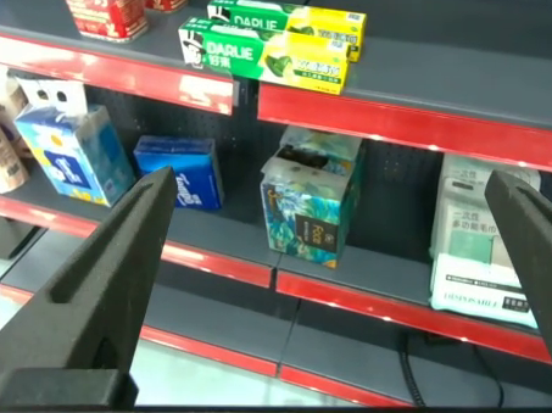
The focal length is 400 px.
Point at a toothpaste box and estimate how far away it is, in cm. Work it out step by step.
Position in the image: (73, 140)
Edge pixels: (57, 109), (105, 205)
Size in the image = √((105 − 57)² + (205 − 109)²) = 107 px
Physical size ≈ 19.0 cm
Depth = focal length × physical size ÷ size in the image = 400 × 19.0 ÷ 107 = 71.0 cm
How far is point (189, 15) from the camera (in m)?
0.528
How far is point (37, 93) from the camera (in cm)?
68.9
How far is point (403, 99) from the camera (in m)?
0.409
